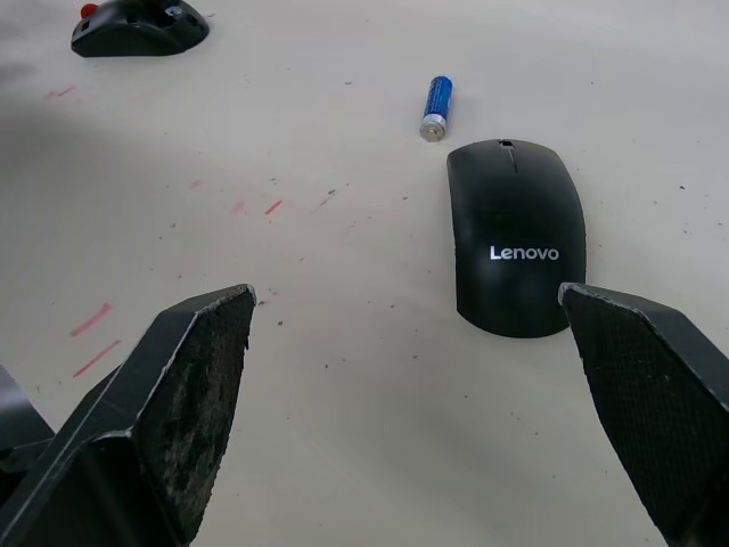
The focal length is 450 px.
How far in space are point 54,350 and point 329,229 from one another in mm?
136

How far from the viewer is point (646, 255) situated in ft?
0.625

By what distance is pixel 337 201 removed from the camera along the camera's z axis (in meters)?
0.231

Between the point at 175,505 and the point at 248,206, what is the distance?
0.620 feet

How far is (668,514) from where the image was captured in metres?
0.067

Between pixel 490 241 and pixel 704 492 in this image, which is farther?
pixel 490 241

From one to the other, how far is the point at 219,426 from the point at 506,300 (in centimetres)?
12.6

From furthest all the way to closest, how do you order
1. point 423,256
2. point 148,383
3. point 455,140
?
1. point 455,140
2. point 423,256
3. point 148,383

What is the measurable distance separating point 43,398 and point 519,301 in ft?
0.650

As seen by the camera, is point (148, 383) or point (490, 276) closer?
point (148, 383)

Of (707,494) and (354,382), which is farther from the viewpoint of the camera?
(354,382)

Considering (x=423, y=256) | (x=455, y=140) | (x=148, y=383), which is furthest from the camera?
(x=455, y=140)

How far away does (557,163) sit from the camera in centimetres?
21.3

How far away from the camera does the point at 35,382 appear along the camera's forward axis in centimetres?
18.9

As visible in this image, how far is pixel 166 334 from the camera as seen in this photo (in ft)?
0.221

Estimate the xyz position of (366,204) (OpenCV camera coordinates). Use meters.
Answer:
(0.002, -0.033, 0.227)

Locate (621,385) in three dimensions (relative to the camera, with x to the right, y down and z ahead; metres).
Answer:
(0.046, 0.021, 0.078)

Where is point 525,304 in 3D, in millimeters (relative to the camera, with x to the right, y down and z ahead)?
(63, 13, 171)

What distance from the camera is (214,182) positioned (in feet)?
0.820

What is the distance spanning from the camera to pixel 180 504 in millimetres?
63

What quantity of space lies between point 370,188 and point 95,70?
27.3 cm

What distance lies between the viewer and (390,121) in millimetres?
264

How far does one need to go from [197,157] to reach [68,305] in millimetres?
108
